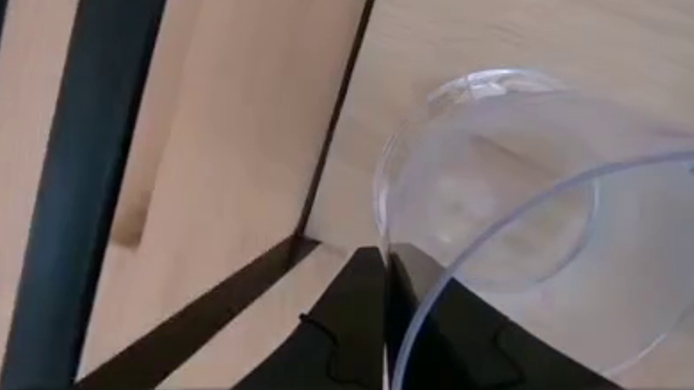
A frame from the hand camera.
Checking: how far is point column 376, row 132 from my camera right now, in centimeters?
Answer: 19.5 centimeters.
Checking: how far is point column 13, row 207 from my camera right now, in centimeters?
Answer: 27.3 centimeters.
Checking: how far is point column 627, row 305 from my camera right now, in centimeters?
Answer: 18.9 centimeters.
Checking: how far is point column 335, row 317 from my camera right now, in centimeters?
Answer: 7.5 centimeters.
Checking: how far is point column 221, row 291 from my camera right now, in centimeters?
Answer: 14.7 centimeters.
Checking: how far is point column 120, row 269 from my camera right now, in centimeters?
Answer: 27.0 centimeters.
